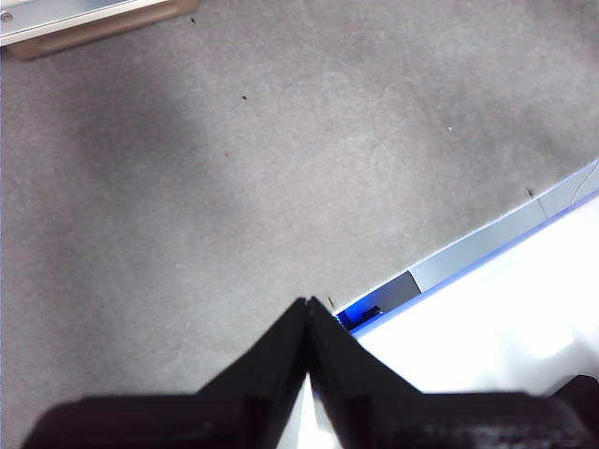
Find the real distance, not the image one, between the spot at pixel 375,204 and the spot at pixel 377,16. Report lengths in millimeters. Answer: approx. 172mm
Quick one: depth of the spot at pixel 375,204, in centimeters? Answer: approx. 35.3cm
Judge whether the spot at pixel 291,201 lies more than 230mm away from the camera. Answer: yep
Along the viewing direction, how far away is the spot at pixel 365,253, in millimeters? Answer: approx. 344mm
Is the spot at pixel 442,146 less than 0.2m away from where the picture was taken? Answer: nope
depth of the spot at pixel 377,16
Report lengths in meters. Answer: approx. 0.382m
